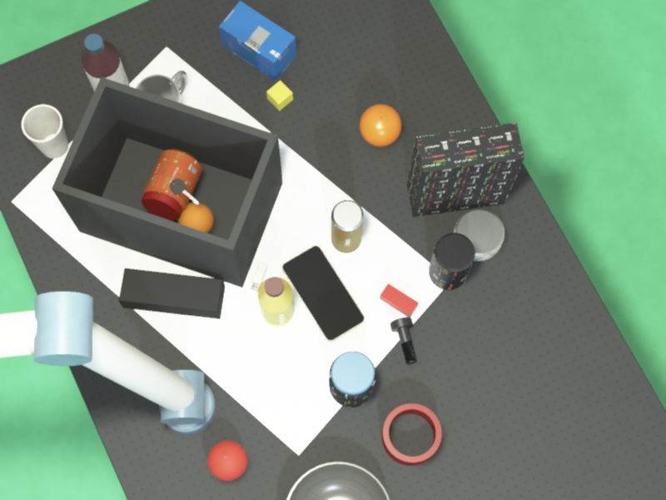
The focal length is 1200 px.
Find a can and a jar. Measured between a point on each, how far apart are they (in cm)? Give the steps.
Can: pixel (482, 232), depth ~ 203.9 cm
Jar: pixel (351, 379), depth ~ 187.9 cm
Difference across the image ~ 32.3 cm
Depth difference = 203.9 - 187.9 = 16.0 cm
Straight-line distance = sqrt(difference across the image**2 + depth difference**2) = sqrt(32.3**2 + 16.0**2) = 36.0 cm
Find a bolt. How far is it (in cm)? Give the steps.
Location: (405, 337)
Opposite edges: (399, 318), (411, 363)
Apparent size = sqrt((411 - 399)**2 + (363 - 318)**2) = 47 px
Real size ~ 7.7 cm
Depth = focal length * real size / apparent size = 1200 * 7.7 / 47 = 196.6 cm
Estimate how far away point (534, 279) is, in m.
2.051
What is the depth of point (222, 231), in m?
2.069
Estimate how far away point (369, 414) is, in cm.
198.3
